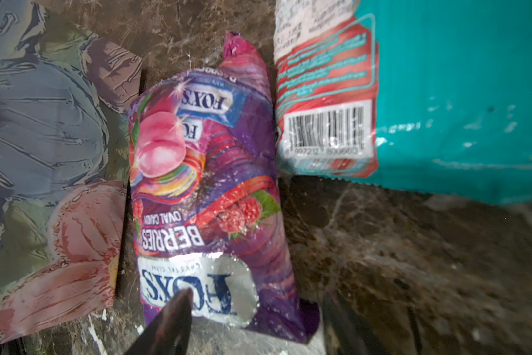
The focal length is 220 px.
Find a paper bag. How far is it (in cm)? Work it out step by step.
Pixel: (27, 150)
Edges: (41, 6), (41, 329)
Size in the image = 329 - 6 = 323 px
True size: about 20.7 cm
Depth = focal length * true size / size in the image = 220 * 20.7 / 323 = 14.1 cm
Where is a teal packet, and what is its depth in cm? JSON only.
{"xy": [452, 98], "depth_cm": 5.6}
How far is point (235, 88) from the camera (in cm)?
9.8
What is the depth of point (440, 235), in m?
0.08
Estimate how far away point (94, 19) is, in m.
0.29
